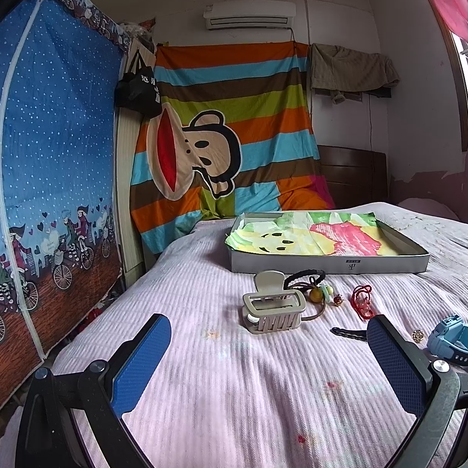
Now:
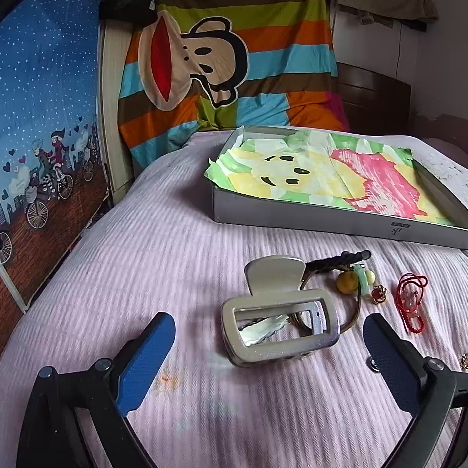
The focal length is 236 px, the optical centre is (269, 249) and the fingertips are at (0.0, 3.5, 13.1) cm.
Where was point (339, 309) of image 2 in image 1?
[312, 309]
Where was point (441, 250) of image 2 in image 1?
[392, 275]
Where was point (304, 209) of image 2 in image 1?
[288, 258]
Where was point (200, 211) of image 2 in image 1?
[222, 266]
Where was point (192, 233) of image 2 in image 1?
[220, 274]
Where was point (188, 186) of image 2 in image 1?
[212, 252]
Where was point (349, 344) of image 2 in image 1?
[318, 323]
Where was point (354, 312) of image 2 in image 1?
[321, 309]
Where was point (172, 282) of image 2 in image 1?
[212, 294]
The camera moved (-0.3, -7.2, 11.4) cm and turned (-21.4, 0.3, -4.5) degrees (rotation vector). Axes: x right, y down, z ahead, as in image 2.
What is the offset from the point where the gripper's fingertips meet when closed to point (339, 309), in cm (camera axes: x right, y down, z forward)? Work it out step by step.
Same point in image 1: (312, 309)
Lens distortion: small
Without the rotation = (312, 309) rotated by (21.4, -0.3, 4.5) degrees = (308, 223)
Disparity in y = 223 - 309 = -86 px
Pixels from centre = 223 - 249 = -26 px
Depth = (focal length · move down - pixels from centre · move ahead) / disparity = (236 · (-7.2) - (-26) · 11.4) / (-86) = (-1699.2 - (-296.4)) / (-86) = -1402.8 / (-86) = 16.3 cm
Right of the camera ≈ 5.1 cm
Down from the camera ≈ 4.4 cm
From the fingertips = (right, down, depth) - fingertips = (5.1, 4.4, 16.3) - (0.0, 3.5, 13.1) = (5.1, 0.9, 3.2) cm
Is that point where the fingertips would close? no
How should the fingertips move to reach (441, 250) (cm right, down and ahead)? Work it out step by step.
Same point in image 1: (392, 275)
Lens distortion: too large to triangulate
Depth by eye ≈ 21.8 cm
Right of the camera ≈ 19.7 cm
Down from the camera ≈ 0.1 cm
From the fingertips = (right, down, depth) - fingertips = (19.7, 0.1, 21.8) - (0.0, 3.5, 13.1) = (19.7, -3.4, 8.7) cm
Is that point where the fingertips would close? no
